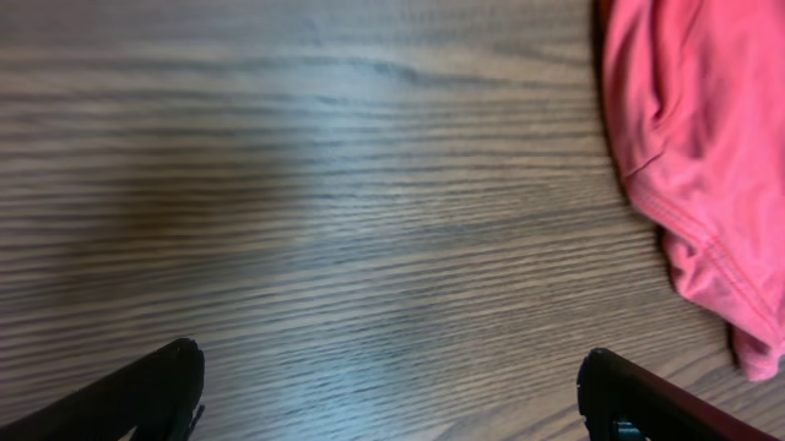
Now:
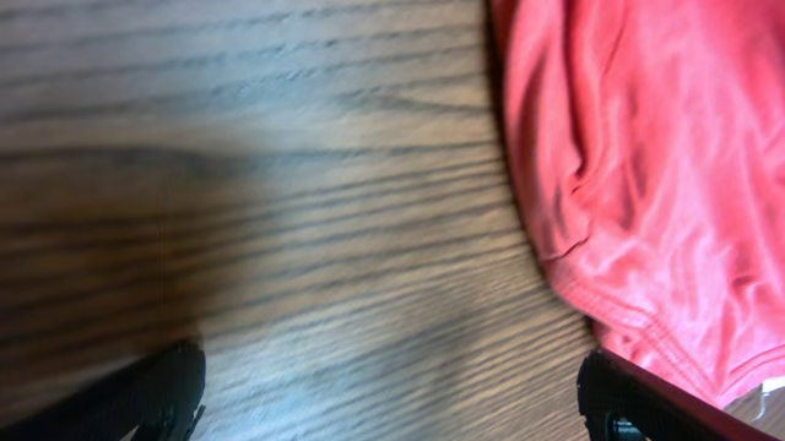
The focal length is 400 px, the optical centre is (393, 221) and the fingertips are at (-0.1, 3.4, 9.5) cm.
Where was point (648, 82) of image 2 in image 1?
[718, 49]
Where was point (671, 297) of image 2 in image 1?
[732, 227]
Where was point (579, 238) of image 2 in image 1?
[654, 153]
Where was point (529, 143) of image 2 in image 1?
[620, 88]
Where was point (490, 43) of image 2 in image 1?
[595, 15]
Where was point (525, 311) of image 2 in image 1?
[607, 219]
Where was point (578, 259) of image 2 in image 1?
[653, 172]
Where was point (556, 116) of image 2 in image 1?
[641, 70]
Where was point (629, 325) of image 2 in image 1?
[693, 235]
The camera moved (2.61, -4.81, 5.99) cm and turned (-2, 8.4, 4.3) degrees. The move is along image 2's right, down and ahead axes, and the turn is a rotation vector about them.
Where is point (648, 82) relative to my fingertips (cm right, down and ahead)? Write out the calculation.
Same point in image 1: (718, 49)
Lens distortion: small
Without the rotation = (718, 49) rotated by (2, -8.4, -4.3) degrees = (622, 30)
Shift in y = 30 - 82 = -52 px
Pixels from centre = 30 - 221 = -191 px
Depth = (focal length * move down - pixels from centre * move ahead) / shift = (400 * (-4.81) - (-191) * 5.99) / (-52) = (-1924 - (-1144.09)) / (-52) = -779.91 / (-52) = 15.0 cm
Right of the camera ~ 9.7 cm
Down from the camera ~ -5.3 cm
From the fingertips = (right, down, depth) - fingertips = (9.7, -5.3, 15.0) - (-0.1, 3.4, 9.5) = (9.8, -8.7, 5.5) cm
Would closing now pinch that exact spot? no
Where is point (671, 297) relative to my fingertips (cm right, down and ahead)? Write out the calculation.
Same point in image 1: (732, 227)
Lens distortion: small
Without the rotation = (732, 227) rotated by (2, -8.4, -4.3) degrees = (641, 192)
Shift in y = 192 - 297 = -105 px
Pixels from centre = 192 - 221 = -29 px
Depth = (focal length * move down - pixels from centre * move ahead) / shift = (400 * (-4.81) - (-29) * 5.99) / (-105) = (-1924 - (-173.71)) / (-105) = -1750.29 / (-105) = 16.7 cm
Right of the camera = (x - centre x) * depth / focal length = (671 - 393) * 16.7 / 400 = 11.6 cm
Down from the camera = (y - centre y) * depth / focal length = (297 - 221) * 16.7 / 400 = 3.2 cm
From the fingertips = (right, down, depth) - fingertips = (11.6, 3.2, 16.7) - (-0.1, 3.4, 9.5) = (11.7, -0.2, 7.2) cm
Would closing now pinch that exact spot? no
